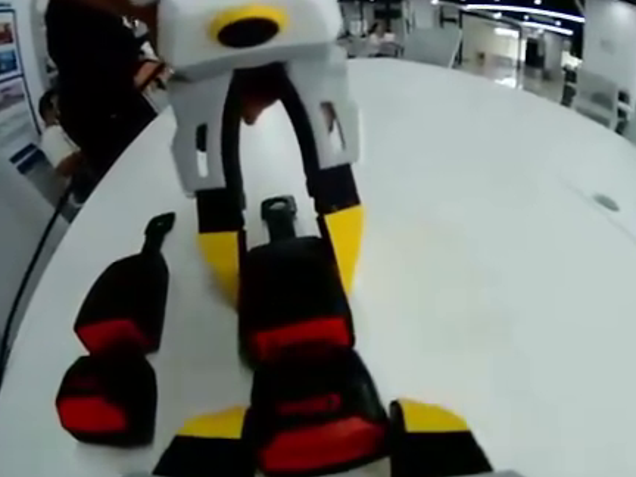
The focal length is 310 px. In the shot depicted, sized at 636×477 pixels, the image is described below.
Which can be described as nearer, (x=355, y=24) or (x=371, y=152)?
(x=371, y=152)

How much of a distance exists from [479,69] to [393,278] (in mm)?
6144

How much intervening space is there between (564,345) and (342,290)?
0.444 ft

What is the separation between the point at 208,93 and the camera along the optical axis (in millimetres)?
134

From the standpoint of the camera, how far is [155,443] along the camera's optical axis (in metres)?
0.107

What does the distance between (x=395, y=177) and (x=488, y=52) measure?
6174mm

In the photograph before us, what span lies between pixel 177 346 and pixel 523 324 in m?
0.198

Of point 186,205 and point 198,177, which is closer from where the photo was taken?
point 198,177

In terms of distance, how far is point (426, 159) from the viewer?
0.324m

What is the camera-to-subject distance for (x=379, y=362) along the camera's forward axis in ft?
0.456

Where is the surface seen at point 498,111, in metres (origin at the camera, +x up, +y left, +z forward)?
(0.274, -0.371, 0.529)

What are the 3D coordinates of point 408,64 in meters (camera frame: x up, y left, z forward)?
(0.824, -0.419, 1.247)

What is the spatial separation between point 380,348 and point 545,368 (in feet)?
0.307

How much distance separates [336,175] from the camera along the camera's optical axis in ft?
0.517

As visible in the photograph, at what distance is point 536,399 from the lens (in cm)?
10.8

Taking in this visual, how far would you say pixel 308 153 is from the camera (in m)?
0.156

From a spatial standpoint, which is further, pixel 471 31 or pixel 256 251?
pixel 471 31

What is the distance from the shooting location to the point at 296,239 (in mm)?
182

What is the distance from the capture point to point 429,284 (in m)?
0.177

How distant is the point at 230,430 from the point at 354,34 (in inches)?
260.65

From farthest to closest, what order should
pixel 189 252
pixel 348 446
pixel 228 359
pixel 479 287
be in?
pixel 189 252 > pixel 479 287 > pixel 228 359 > pixel 348 446

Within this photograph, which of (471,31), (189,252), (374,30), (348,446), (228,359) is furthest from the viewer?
(374,30)

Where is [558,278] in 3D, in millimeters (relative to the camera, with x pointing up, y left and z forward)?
(-23, -169, 169)
